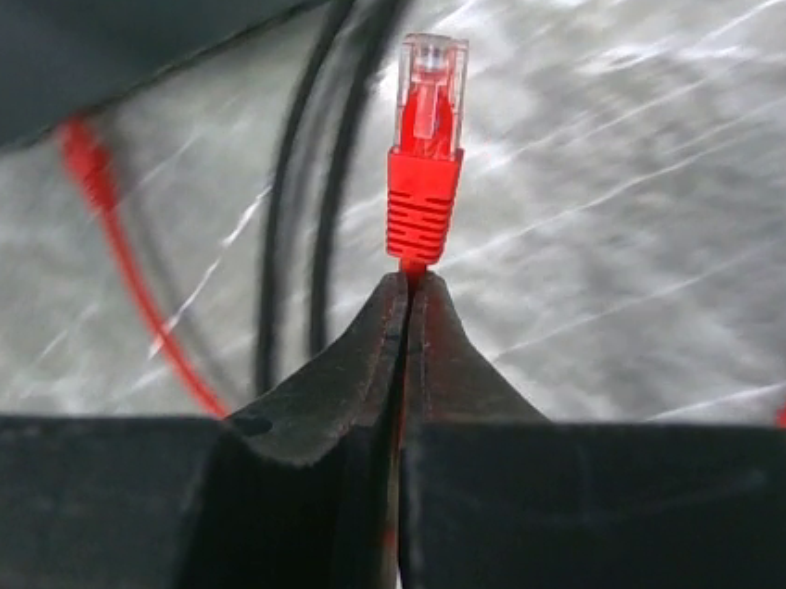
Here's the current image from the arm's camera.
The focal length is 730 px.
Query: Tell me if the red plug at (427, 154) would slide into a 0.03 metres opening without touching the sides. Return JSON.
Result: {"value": true}
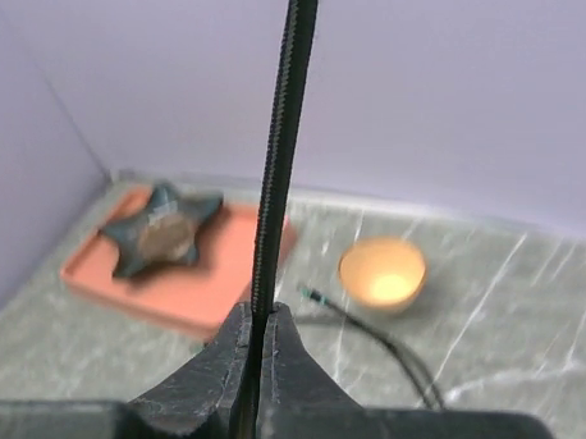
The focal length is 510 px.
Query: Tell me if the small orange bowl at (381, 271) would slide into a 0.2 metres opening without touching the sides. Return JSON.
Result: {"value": true}
